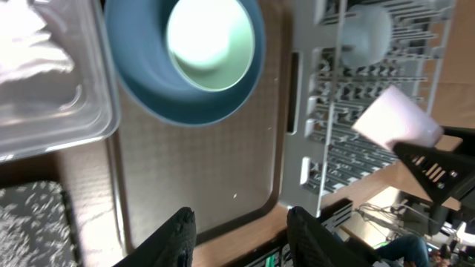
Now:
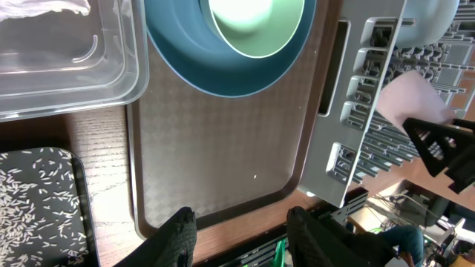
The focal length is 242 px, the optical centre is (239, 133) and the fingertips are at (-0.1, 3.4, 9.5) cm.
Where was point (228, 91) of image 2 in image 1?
[198, 120]
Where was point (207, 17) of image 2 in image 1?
[170, 62]
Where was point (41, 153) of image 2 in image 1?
[34, 188]
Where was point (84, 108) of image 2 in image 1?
[70, 145]
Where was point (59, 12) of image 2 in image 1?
[47, 73]
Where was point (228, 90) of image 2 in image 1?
[198, 119]
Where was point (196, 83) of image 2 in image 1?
[168, 117]
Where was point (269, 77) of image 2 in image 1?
[233, 105]
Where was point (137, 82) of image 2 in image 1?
[112, 120]
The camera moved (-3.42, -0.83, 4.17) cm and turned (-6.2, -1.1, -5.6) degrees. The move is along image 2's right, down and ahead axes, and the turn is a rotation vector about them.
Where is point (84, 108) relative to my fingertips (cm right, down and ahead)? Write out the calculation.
In image 1: (70, 145)
Lens distortion: small
Corrected for the turn = (70, 145) rotated by (6.2, 1.1, 5.6) degrees = (77, 103)
Parallax in x = 77 - 84 = -7 px, too small to triangulate
Estimated depth ~ 15.0 cm
Right of the camera = (x - centre x) * depth / focal length = (84 - 239) * 15.0 / 242 = -9.6 cm
Down from the camera = (y - centre y) * depth / focal length = (108 - 133) * 15.0 / 242 = -1.5 cm
Offset = (right, down, depth) - fingertips = (-9.6, -1.5, 15.0) - (-0.1, 3.4, 9.5) = (-9.5, -4.9, 5.5) cm
Between the fingers? no
